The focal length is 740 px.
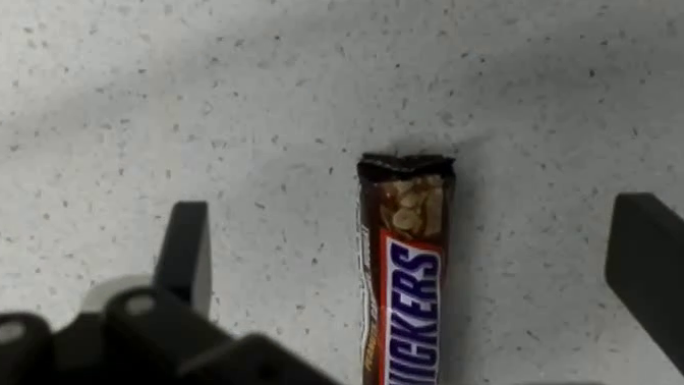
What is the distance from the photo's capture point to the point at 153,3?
0.239m

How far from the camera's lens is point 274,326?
0.954ft

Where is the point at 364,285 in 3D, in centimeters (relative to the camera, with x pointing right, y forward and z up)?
(0.8, 28.1, -3.4)

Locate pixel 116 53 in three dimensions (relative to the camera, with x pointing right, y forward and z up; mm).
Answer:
(-76, 243, 47)

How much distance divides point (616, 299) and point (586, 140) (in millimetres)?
69

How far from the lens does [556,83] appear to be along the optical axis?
269 mm

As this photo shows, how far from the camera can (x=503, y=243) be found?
0.290m

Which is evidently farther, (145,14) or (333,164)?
(333,164)

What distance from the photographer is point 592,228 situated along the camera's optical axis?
0.961 ft

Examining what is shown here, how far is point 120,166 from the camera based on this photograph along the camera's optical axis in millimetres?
258

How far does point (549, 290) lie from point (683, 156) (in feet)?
0.229

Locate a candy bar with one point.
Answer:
(410, 283)

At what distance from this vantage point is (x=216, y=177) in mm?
265

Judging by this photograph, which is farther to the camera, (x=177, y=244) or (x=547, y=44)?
(x=547, y=44)

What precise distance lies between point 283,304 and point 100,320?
0.565ft

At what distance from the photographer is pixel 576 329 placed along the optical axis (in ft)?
1.014

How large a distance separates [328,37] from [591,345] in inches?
6.52

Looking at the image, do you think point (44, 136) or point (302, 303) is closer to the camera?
point (44, 136)
